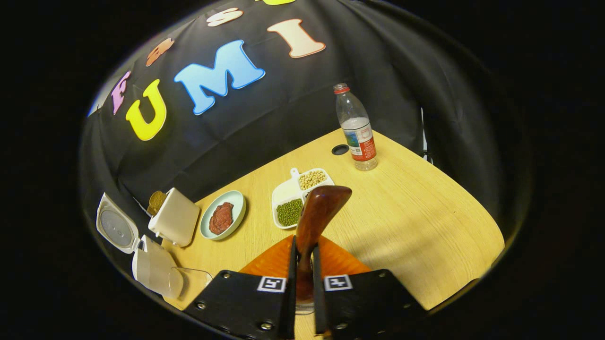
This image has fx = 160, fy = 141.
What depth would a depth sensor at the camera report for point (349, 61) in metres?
Approximately 0.439m
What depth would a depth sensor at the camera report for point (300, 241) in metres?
Approximately 0.099m
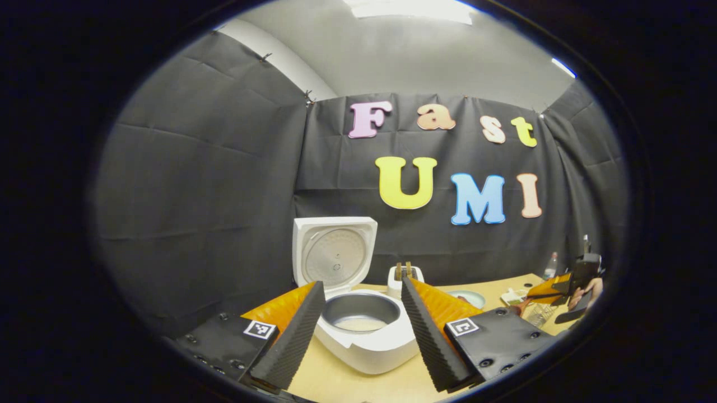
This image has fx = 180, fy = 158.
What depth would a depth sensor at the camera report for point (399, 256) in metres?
Approximately 0.956m
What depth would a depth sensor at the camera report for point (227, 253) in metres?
Approximately 0.655m
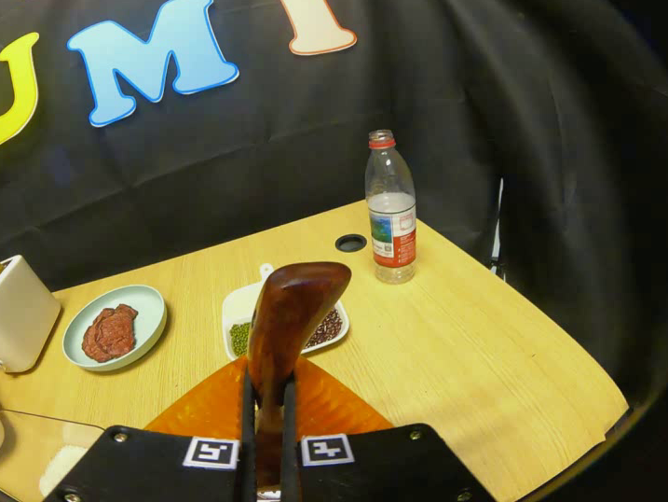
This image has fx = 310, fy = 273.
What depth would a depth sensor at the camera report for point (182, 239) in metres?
Approximately 0.627m
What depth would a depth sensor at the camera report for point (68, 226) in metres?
Approximately 0.503m
